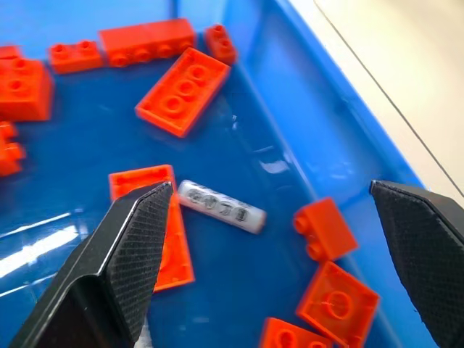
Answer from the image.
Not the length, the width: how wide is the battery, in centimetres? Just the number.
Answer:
1.3
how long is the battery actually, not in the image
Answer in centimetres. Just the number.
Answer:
4.9
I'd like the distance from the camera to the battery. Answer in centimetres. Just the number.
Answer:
14.9
